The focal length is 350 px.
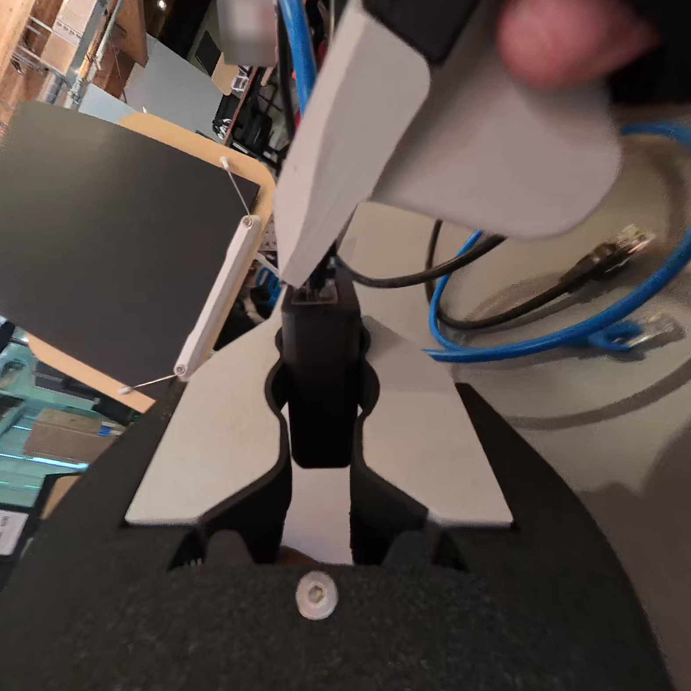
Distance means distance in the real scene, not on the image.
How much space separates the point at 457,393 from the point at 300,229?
0.056 m

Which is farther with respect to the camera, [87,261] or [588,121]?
[87,261]

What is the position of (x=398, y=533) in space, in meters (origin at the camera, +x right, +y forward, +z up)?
(0.010, 0.070, -0.037)

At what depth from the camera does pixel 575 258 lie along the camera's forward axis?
0.210m

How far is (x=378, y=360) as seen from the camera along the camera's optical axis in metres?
0.103

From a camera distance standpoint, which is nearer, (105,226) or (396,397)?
(396,397)

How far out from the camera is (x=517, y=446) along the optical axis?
0.078 meters

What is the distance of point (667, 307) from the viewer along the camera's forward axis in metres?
0.167

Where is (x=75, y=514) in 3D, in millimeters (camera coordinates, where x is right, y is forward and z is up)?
(-48, 59, -30)

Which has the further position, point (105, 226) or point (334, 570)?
point (105, 226)

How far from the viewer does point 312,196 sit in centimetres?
6.9

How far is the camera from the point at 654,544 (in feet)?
0.459

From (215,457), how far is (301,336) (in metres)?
0.036

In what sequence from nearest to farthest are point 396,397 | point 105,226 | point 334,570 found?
point 334,570
point 396,397
point 105,226

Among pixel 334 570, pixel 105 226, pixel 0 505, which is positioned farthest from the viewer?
pixel 0 505

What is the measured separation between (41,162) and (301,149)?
60.5 centimetres

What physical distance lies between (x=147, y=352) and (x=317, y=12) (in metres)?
3.488

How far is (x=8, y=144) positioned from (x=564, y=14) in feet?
2.342

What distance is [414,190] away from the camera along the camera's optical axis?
0.070 m

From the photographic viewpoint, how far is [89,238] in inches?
17.01

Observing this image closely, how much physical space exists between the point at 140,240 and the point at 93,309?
106 millimetres

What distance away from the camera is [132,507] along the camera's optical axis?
6.1cm

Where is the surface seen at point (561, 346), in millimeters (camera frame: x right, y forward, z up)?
(114, 197, -1)
